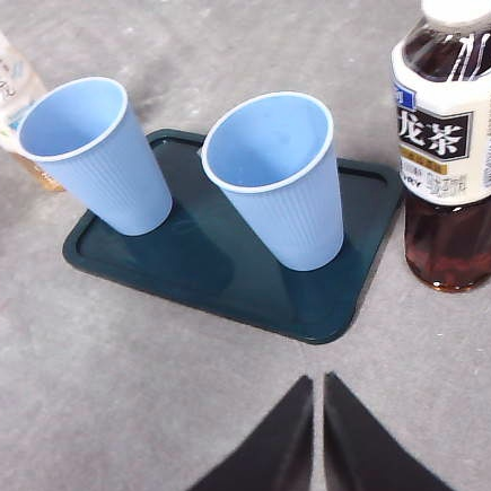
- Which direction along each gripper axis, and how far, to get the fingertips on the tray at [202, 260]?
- left: 91 mm / down: 69 mm / forward: 280 mm
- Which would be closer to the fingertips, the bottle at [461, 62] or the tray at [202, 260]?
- the bottle
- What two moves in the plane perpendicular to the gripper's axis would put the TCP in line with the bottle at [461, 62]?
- right: 61 mm / up: 76 mm
